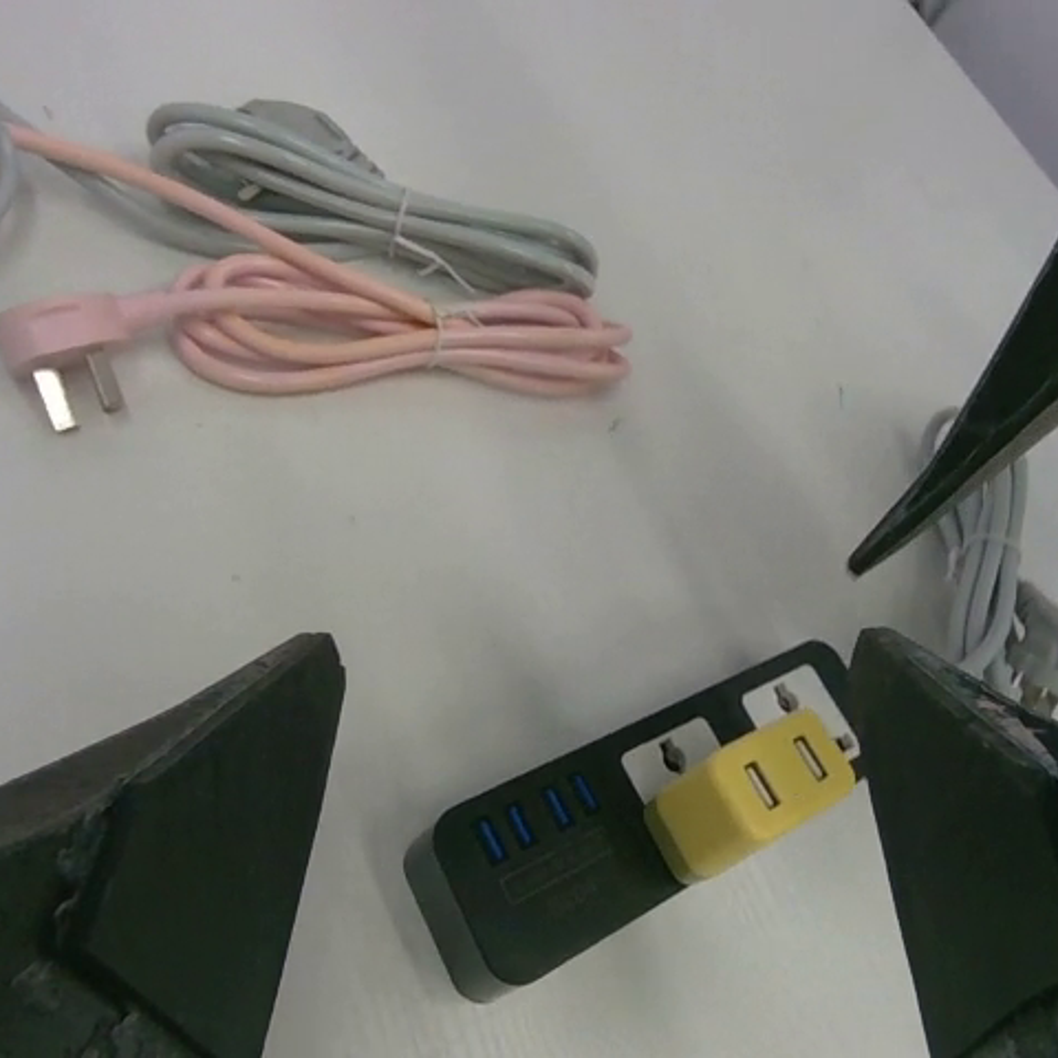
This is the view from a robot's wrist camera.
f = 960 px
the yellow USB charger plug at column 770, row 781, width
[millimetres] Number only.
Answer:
25
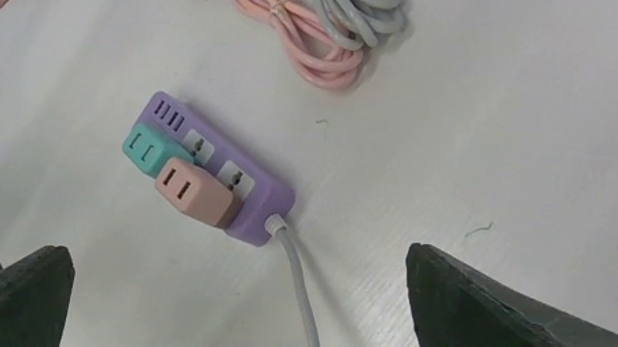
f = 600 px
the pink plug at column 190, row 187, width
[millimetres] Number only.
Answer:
29
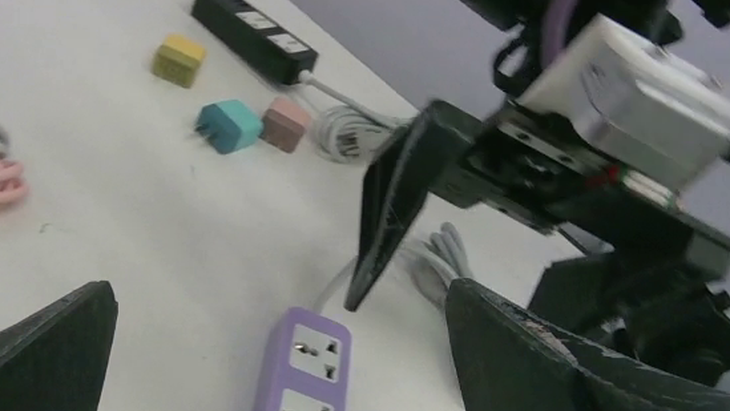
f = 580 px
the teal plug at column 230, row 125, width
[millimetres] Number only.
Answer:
50
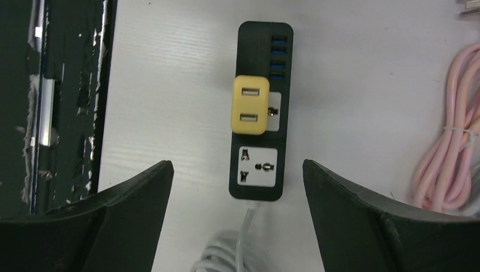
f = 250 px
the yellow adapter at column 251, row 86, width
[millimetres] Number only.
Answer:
25
